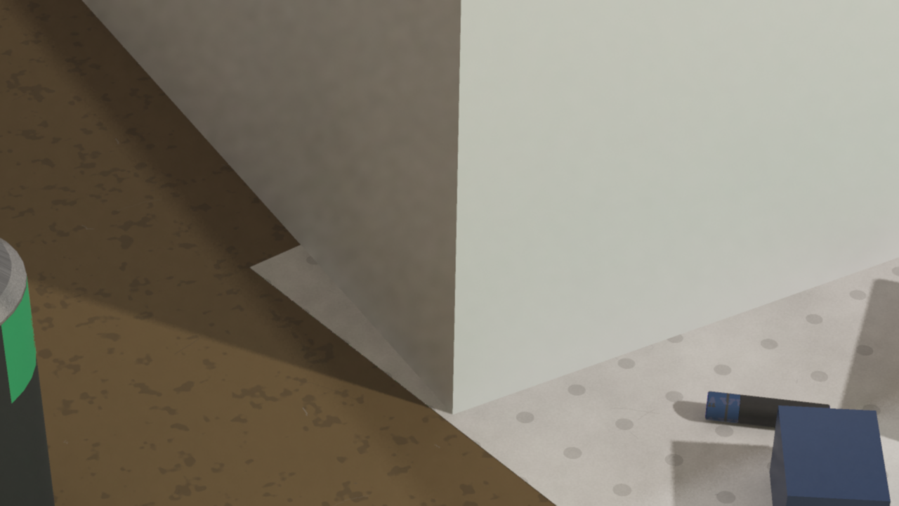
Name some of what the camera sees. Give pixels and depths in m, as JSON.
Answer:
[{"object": "block", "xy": [827, 458], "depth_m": 0.704}]

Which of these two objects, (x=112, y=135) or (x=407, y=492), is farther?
(x=112, y=135)

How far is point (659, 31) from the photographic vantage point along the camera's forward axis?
72.1cm

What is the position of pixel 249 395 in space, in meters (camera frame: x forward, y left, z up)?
(0.775, 0.073, -0.052)

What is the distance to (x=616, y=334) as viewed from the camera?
79.0 cm

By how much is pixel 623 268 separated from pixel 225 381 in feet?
0.501

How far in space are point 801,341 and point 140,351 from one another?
252 mm

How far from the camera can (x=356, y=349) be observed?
798 mm

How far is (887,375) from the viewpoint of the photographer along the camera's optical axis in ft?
2.591

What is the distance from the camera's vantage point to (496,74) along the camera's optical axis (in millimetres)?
694

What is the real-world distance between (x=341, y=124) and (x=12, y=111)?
0.717 feet

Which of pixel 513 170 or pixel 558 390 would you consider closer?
pixel 513 170

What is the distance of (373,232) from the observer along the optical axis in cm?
78.5

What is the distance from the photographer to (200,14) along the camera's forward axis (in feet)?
2.896

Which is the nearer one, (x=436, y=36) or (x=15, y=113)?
(x=436, y=36)

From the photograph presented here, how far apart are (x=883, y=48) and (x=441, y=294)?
0.191 meters

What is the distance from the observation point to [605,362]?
0.793m

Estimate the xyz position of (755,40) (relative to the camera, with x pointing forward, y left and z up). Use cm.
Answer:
(74.7, -10.8, 7.5)
